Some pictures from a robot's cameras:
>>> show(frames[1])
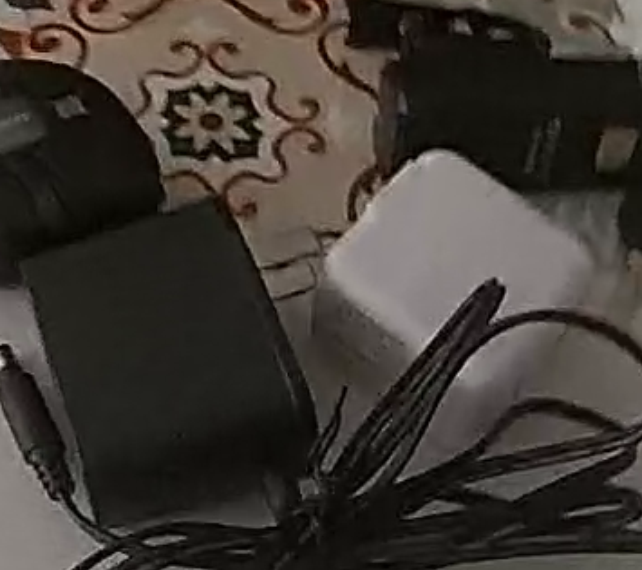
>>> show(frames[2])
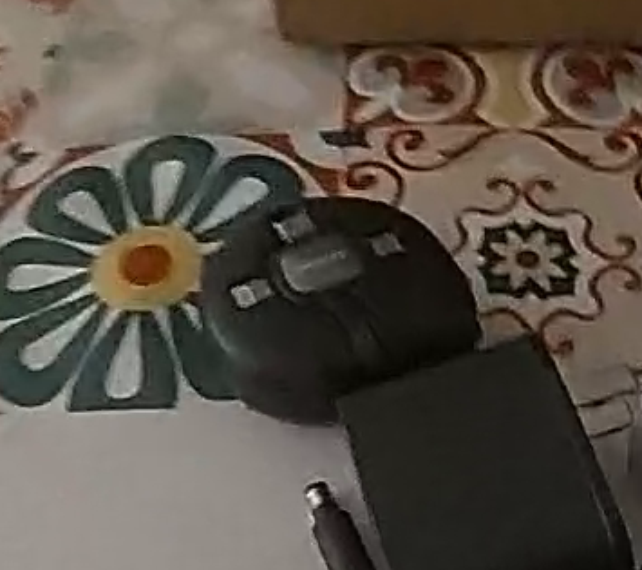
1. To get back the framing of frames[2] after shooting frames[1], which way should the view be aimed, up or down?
up
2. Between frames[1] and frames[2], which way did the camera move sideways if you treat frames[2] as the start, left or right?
right
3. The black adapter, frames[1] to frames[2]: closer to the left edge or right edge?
right edge
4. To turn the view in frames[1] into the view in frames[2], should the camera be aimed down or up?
up
